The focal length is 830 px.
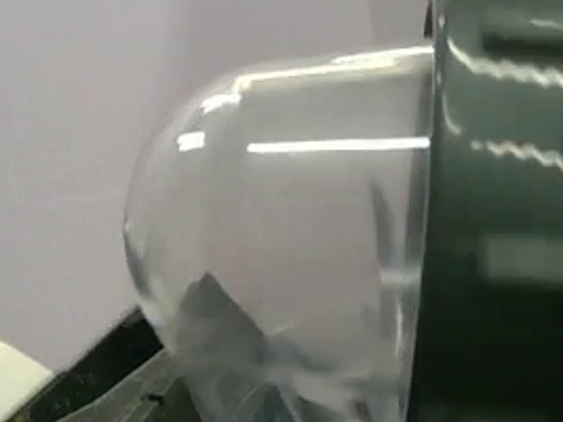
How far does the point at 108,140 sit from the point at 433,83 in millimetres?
693

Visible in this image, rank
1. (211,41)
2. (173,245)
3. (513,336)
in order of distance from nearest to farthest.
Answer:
(513,336)
(173,245)
(211,41)

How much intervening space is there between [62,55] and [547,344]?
688 millimetres

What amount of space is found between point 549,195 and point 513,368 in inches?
0.76

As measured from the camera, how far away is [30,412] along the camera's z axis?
203 millimetres

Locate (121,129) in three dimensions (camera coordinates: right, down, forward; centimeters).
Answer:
(-14.2, -7.2, 76.5)

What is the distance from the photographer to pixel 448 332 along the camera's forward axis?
0.088 m

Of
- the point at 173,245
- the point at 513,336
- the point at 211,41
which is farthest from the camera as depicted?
the point at 211,41

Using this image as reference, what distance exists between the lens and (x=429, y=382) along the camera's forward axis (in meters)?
0.090

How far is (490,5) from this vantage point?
93 millimetres

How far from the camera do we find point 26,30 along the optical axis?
0.705 m

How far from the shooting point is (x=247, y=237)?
0.338ft

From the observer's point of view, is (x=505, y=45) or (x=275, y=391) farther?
(x=275, y=391)

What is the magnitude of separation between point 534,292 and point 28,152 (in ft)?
2.234

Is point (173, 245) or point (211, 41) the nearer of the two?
point (173, 245)

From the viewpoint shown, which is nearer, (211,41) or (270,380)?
(270,380)

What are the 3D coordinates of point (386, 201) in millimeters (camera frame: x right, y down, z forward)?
(12, -1, 96)

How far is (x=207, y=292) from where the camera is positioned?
0.353 ft

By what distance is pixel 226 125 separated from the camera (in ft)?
0.341

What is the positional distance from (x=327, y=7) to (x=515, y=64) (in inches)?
32.00

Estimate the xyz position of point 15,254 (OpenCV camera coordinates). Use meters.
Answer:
(-0.224, 0.038, 0.727)

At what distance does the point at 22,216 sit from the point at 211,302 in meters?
0.651

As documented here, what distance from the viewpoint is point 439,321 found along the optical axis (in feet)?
0.288
